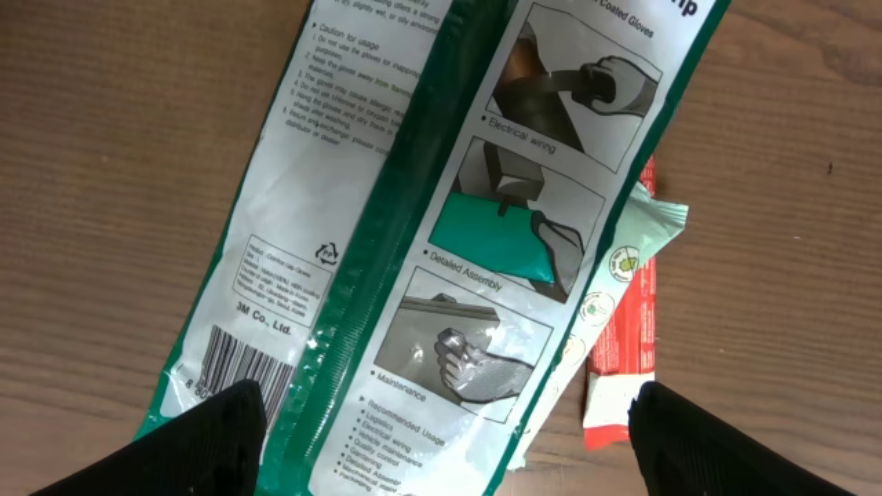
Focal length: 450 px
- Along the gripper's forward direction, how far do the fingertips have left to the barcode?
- The approach depth from the fingertips to the barcode is about 59 mm.
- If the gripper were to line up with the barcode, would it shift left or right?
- With respect to the fingers, the barcode is located on the left.
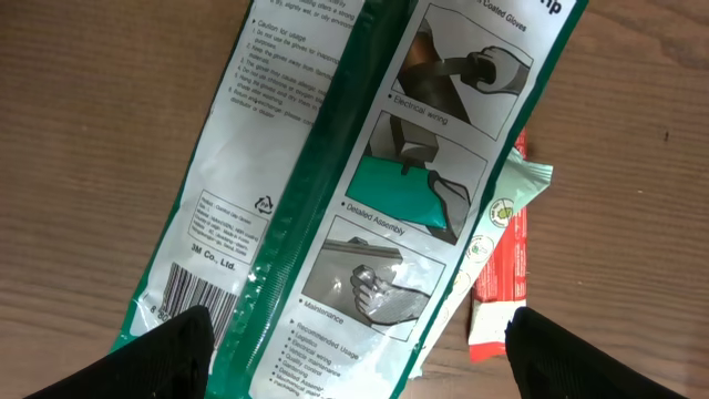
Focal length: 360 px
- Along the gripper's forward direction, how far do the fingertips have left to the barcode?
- The approach depth from the fingertips to the barcode is about 59 mm.
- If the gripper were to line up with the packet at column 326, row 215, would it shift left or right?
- With respect to the fingers, the packet at column 326, row 215 is located on the left.
